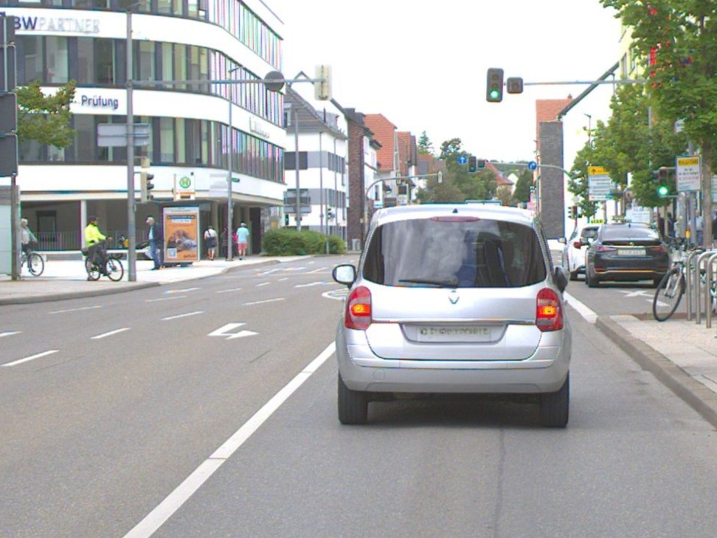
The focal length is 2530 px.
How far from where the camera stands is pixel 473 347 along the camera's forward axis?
1708 centimetres

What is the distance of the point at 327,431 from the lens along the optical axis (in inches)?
707

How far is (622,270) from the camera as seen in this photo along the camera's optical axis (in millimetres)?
55257

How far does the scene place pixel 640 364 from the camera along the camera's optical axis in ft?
86.5

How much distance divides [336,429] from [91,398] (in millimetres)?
4054

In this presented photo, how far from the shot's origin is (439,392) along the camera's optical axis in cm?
1700

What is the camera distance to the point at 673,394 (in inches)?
863

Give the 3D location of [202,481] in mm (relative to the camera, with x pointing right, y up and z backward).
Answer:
(-897, -1215, -14630)

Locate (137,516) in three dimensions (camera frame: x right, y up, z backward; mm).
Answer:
(-1120, -1247, -12905)

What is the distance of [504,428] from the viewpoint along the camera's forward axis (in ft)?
59.9

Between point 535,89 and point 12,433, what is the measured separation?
5894 centimetres

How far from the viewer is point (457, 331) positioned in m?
17.0

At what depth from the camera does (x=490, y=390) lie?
55.7ft

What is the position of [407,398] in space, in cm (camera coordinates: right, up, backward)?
(33, -86, -1707)
